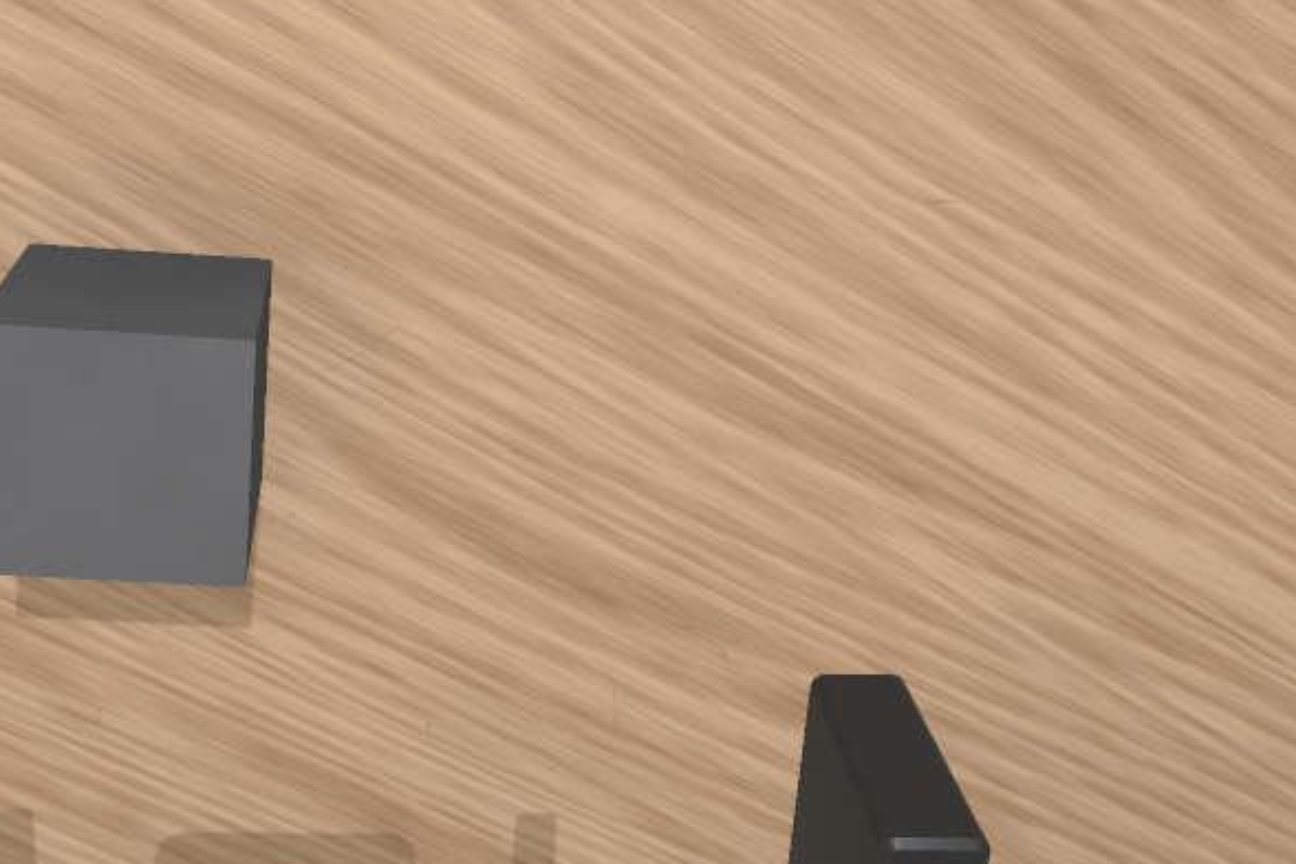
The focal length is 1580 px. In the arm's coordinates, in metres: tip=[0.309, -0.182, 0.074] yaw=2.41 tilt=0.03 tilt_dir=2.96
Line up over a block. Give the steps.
Block: pixel (122, 415)
Spot straight below the gripper: (325, 207)
Error right in the picture ≈ -0.030 m
Error up in the picture ≈ -0.022 m
Picture right, in the arm's axes = (cos(yaw), sin(yaw)) = (cos(2.41), sin(2.41)) = (-0.744, 0.668)
Picture up, in the arm's axes = (-sin(yaw), cos(yaw)) = (-0.668, -0.744)
Move = error right · picture right + error up · picture up = -0.030 · (-0.744, 0.668) + (-0.022) · (-0.668, -0.744) = (0.037, -0.004) m
Goal = tip + move = (0.309, -0.182) + (0.037, -0.004) = (0.346, -0.186) m
Distance to move = √(0.037² + (-0.004)²) = 0.037 m
Lined up before moving (within 0.02 m)? 0.037 ≥ 0.02, so no
